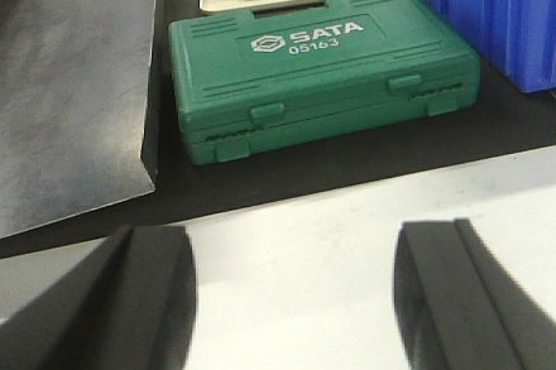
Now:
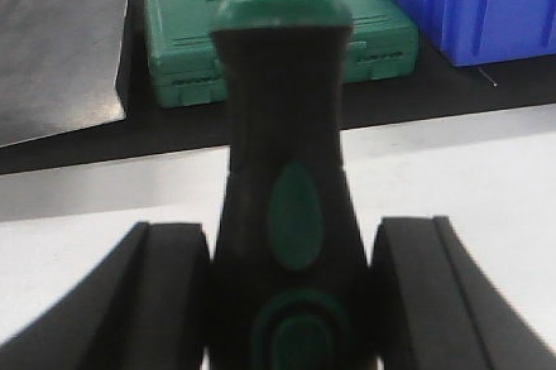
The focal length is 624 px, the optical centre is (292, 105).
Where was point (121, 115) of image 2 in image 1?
[150, 188]
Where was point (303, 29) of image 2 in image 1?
moved
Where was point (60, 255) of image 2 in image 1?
hidden
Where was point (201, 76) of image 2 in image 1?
[237, 129]
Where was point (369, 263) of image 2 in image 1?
on the gripper
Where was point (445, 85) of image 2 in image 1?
[514, 115]
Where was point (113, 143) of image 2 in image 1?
[145, 210]
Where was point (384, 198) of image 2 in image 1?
hidden
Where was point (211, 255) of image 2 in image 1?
on the gripper
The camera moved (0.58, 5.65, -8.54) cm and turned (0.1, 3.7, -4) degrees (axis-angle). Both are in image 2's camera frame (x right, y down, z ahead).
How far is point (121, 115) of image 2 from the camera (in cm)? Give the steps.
In image 1: (150, 188)
Lens distortion: small
With the camera's turn undone = (150, 188) rotated by (-0.1, -3.7, 4) degrees = (101, 179)
Disparity in y = 179 - 115 = 64 px
Pixels from centre = 179 - 105 = 74 px
Depth = (focal length × move down - pixels from centre × move ahead) / disparity = (624 × 5.65 - 74 × (-8.54)) / 64 = (3525.6 - (-631.96)) / 64 = 4157.56 / 64 = 65.0 cm
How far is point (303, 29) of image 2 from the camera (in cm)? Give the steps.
In image 1: it moved, so can't triangulate
Depth ≈ 9.7 cm
